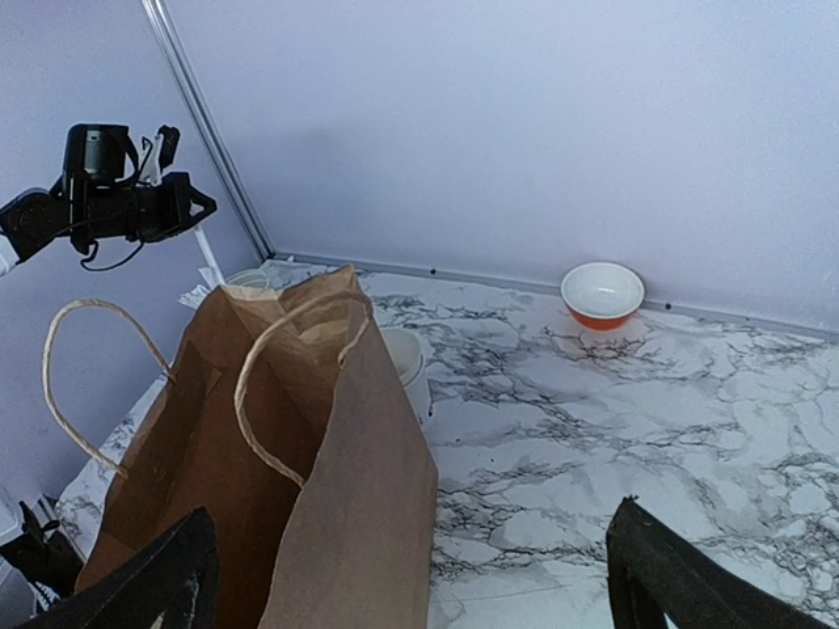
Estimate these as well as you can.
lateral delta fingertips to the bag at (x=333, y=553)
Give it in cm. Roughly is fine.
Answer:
Left: 4 centimetres
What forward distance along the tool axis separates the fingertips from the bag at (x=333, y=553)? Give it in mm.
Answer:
68 millimetres
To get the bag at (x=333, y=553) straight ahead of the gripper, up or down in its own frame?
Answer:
Down
